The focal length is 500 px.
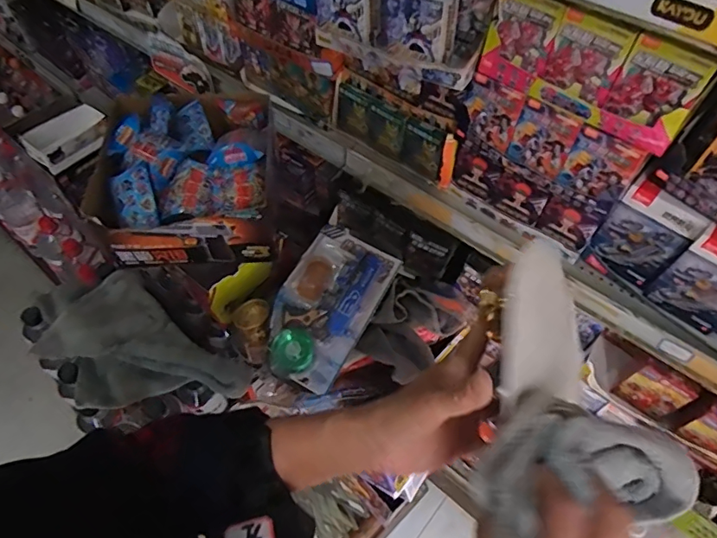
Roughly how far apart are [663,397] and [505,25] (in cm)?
55.5

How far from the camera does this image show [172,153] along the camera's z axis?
0.676 metres

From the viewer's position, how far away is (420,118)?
0.743m

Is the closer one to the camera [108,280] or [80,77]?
[108,280]

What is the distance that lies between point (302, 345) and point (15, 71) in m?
1.493

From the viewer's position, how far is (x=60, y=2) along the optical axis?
3.712 feet

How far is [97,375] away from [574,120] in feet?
2.427

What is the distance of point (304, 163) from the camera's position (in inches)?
35.38

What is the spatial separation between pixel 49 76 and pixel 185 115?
1029 millimetres

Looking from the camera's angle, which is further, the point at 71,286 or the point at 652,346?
the point at 71,286

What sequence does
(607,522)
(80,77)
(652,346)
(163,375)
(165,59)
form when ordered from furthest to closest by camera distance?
(80,77), (165,59), (163,375), (652,346), (607,522)

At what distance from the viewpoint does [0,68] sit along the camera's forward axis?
1.544 meters

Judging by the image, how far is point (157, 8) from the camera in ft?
3.327

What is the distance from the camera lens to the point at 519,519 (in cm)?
25.7

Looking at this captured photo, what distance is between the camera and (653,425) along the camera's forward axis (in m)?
0.765

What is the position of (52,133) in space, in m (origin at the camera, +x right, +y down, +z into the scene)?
(-0.690, -0.304, 1.105)

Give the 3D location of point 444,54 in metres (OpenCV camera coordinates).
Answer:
(0.105, -0.260, 0.611)

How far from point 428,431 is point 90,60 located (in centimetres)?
131.4

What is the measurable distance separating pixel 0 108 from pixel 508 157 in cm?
151.3

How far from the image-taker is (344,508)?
39.44 inches

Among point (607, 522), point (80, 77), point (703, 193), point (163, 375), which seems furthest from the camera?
point (80, 77)

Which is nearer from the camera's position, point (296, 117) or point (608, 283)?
point (608, 283)

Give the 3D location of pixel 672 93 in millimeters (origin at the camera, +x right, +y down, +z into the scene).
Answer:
(302, -168, 491)
